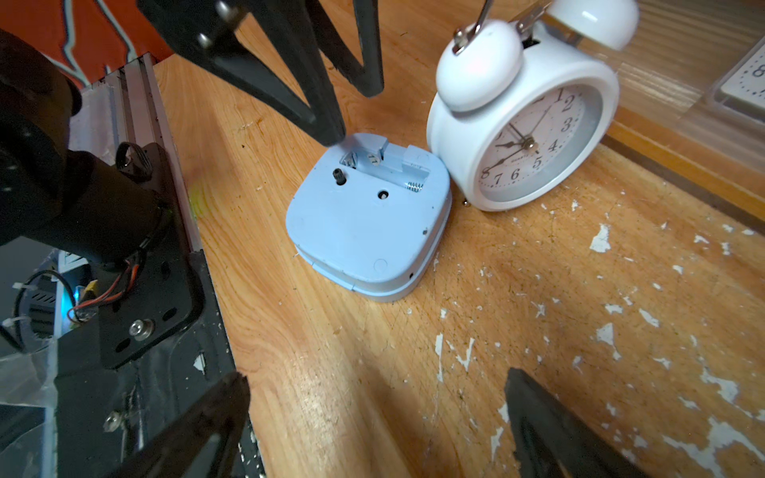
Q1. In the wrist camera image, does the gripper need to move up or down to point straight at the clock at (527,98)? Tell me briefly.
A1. Go up to aim at the clock at (527,98).

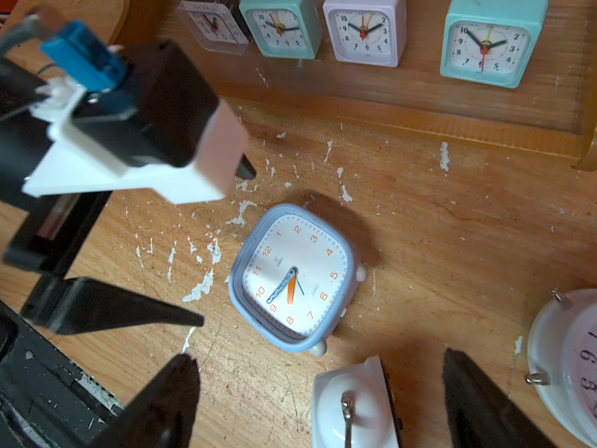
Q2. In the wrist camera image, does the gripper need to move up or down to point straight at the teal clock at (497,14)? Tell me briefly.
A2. Go up to aim at the teal clock at (497,14).

